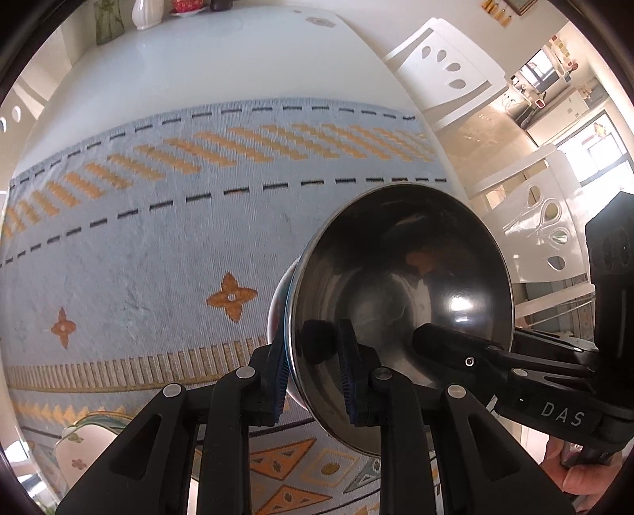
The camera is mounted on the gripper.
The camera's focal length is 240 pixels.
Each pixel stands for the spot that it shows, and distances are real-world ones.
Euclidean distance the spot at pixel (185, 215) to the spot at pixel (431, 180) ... 313 mm
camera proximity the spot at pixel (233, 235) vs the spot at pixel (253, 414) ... The spot at pixel (253, 414)
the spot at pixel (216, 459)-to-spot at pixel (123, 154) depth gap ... 158 mm
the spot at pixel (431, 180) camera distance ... 302 mm
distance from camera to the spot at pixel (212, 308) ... 192 mm
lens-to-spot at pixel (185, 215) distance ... 204 mm
